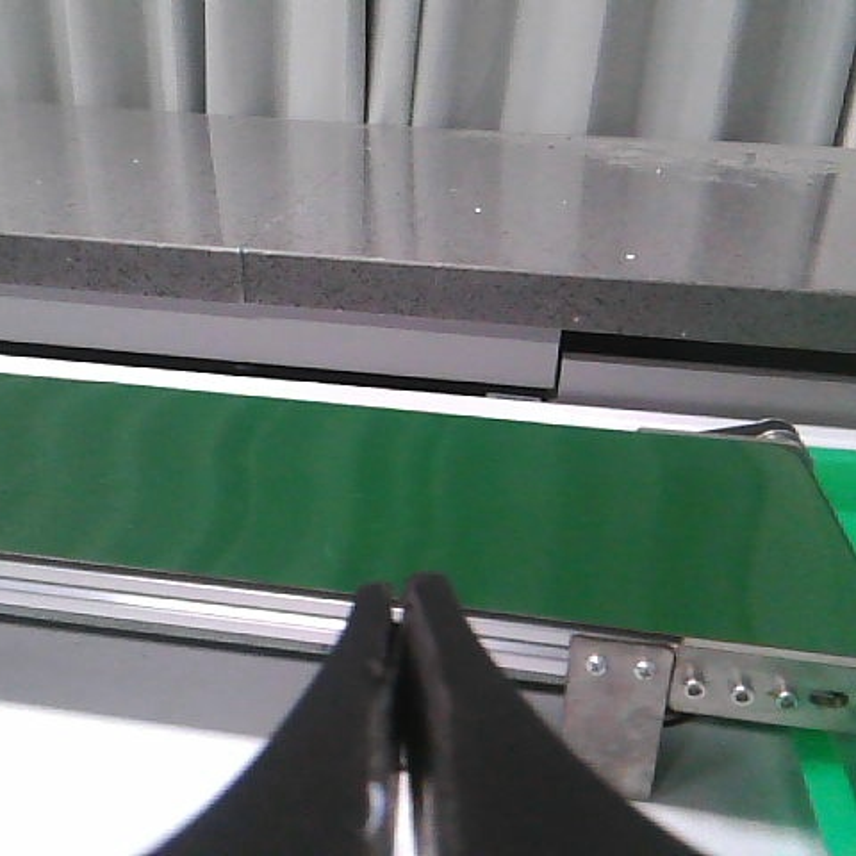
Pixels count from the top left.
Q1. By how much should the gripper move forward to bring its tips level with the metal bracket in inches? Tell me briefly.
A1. Something like 5.8 inches.

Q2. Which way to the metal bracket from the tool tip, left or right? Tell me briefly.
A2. It's right for the metal bracket.

